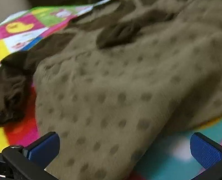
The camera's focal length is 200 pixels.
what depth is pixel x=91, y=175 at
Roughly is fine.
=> 6 in
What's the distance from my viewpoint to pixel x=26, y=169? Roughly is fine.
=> 3 in
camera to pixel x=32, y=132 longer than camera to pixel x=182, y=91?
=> yes
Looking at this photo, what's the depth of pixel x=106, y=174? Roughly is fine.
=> 6 in
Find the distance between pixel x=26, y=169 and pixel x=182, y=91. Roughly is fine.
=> 5 in
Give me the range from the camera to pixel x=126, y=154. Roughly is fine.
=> 6 in
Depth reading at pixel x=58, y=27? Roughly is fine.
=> 20 in
